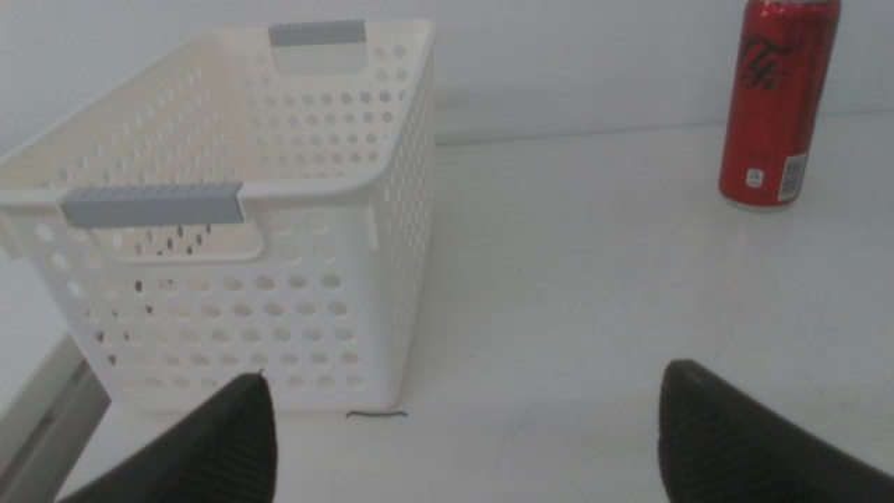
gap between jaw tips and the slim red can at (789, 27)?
about 14.3 in
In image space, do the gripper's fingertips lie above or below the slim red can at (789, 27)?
below
